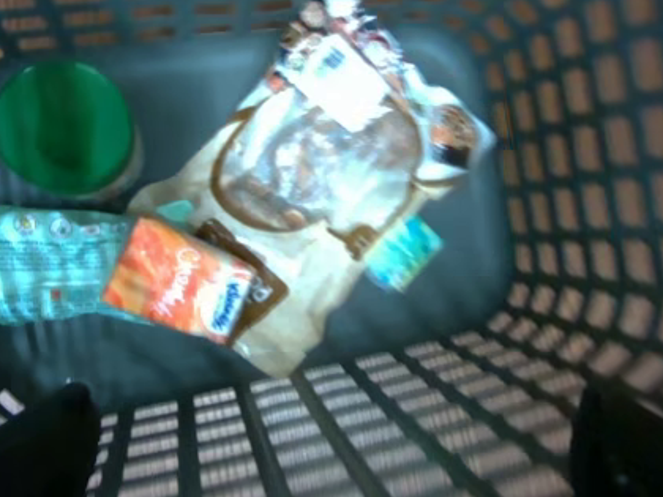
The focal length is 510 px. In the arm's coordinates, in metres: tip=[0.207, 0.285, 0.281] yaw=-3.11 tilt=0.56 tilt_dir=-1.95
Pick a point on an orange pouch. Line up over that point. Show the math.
Orange pouch: pixel (176, 289)
Where the gripper would land: (217, 311)
Gap right in the picture ≈ -0.023 m
Gap up in the picture ≈ 0.012 m
Picture right, in the arm's axes = (cos(yaw), sin(yaw)) = (cos(-3.11), sin(-3.11)) = (-1.000, -0.032)
Picture up, in the arm's axes = (-sin(yaw), cos(yaw)) = (0.032, -1.000)
Move = gap right × picture right + gap up × picture up = -0.023 × (-1.000, -0.032) + 0.012 × (0.032, -1.000) = (0.023, -0.011) m
Target = tip + move = (0.207, 0.285) + (0.023, -0.011) = (0.230, 0.274) m
Length of the move = √(0.023² + (-0.011)²) = 0.025 m
Lined up to begin with (within 0.02 m)? 0.025 ≥ 0.02, so no
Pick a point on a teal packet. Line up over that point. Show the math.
Teal packet: pixel (33, 261)
Where the gripper would land: (217, 311)
Gap right in the picture ≈ -0.103 m
Gap up in the picture ≈ 0.025 m
Picture right, in the arm's axes = (cos(yaw), sin(yaw)) = (cos(-3.11), sin(-3.11)) = (-1.000, -0.032)
Picture up, in the arm's axes = (-sin(yaw), cos(yaw)) = (0.032, -1.000)
Move = gap right × picture right + gap up × picture up = -0.103 × (-1.000, -0.032) + 0.025 × (0.032, -1.000) = (0.104, -0.022) m
Target = tip + move = (0.207, 0.285) + (0.104, -0.022) = (0.311, 0.263) m
Length of the move = √(0.104² + (-0.022)²) = 0.106 m
Lined up to begin with (within 0.02 m)? 0.106 ≥ 0.02, so no
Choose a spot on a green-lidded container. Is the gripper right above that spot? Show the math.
Green-lidded container: pixel (62, 127)
Where the gripper would land: (217, 311)
Gap right in the picture ≈ -0.079 m
Gap up in the picture ≈ 0.093 m
Picture right, in the arm's axes = (cos(yaw), sin(yaw)) = (cos(-3.11), sin(-3.11)) = (-1.000, -0.032)
Picture up, in the arm's axes = (-sin(yaw), cos(yaw)) = (0.032, -1.000)
Move = gap right × picture right + gap up × picture up = -0.079 × (-1.000, -0.032) + 0.093 × (0.032, -1.000) = (0.082, -0.090) m
Target = tip + move = (0.207, 0.285) + (0.082, -0.090) = (0.289, 0.195) m
Length of the move = √(0.082² + (-0.090)²) = 0.122 m
Lined up (within 0.02 m)? 0.122 ≥ 0.02, so no
